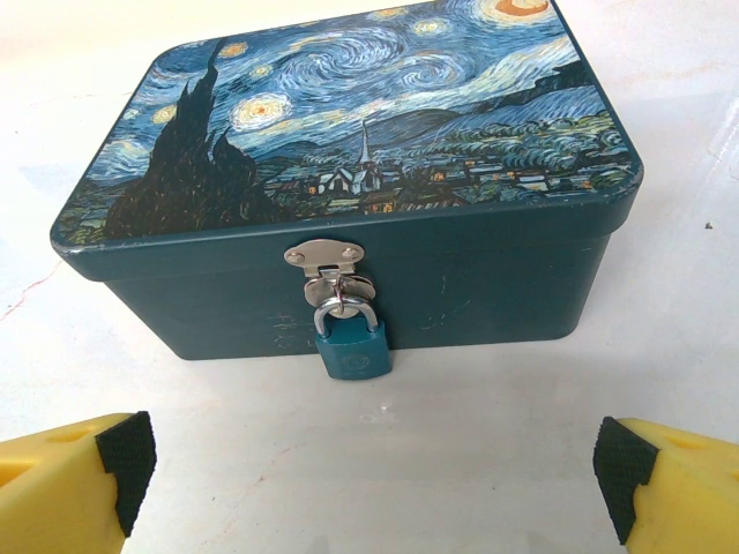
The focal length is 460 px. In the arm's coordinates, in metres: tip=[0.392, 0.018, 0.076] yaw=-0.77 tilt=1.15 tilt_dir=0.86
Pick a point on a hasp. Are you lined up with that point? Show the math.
Hasp: pixel (327, 255)
Going straight down, the gripper lands at: (402, 510)
Error right in the picture ≈ -0.013 m
Error up in the picture ≈ 0.051 m
Picture right, in the arm's axes = (cos(yaw), sin(yaw)) = (cos(-0.77), sin(-0.77)) = (0.718, -0.696)
Picture up, in the arm's axes = (-sin(yaw), cos(yaw)) = (0.696, 0.718)
Move = error right * picture right + error up * picture up = -0.013 * (0.718, -0.696) + 0.051 * (0.696, 0.718) = (0.026, 0.046) m
Goal = tip + move = (0.392, 0.018) + (0.026, 0.046) = (0.418, 0.064) m
Length of the move = sqrt(0.026^2 + 0.046^2) = 0.053 m
Lined up (within 0.02 m)? 0.053 >= 0.02, so no
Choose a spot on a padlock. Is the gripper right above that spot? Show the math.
Padlock: pixel (351, 346)
Going straight down, the gripper lands at: (402, 510)
Error right in the picture ≈ -0.013 m
Error up in the picture ≈ 0.045 m
Picture right, in the arm's axes = (cos(yaw), sin(yaw)) = (cos(-0.77), sin(-0.77)) = (0.718, -0.696)
Picture up, in the arm's axes = (-sin(yaw), cos(yaw)) = (0.696, 0.718)
Move = error right * picture right + error up * picture up = -0.013 * (0.718, -0.696) + 0.045 * (0.696, 0.718) = (0.022, 0.041) m
Goal = tip + move = (0.392, 0.018) + (0.022, 0.041) = (0.414, 0.059) m
Length of the move = sqrt(0.022^2 + 0.041^2) = 0.047 m
Lined up (within 0.02 m)? 0.047 >= 0.02, so no
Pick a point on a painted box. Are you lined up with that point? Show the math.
Painted box: pixel (346, 173)
Going straight down, the gripper lands at: (402, 510)
Error right in the picture ≈ -0.007 m
Error up in the picture ≈ 0.073 m
Picture right, in the arm's axes = (cos(yaw), sin(yaw)) = (cos(-0.77), sin(-0.77)) = (0.718, -0.696)
Picture up, in the arm's axes = (-sin(yaw), cos(yaw)) = (0.696, 0.718)
Move = error right * picture right + error up * picture up = -0.007 * (0.718, -0.696) + 0.073 * (0.696, 0.718) = (0.046, 0.057) m
Goal = tip + move = (0.392, 0.018) + (0.046, 0.057) = (0.438, 0.075) m
Length of the move = sqrt(0.046^2 + 0.057^2) = 0.073 m
Lined up (within 0.02 m)? 0.073 >= 0.02, so no
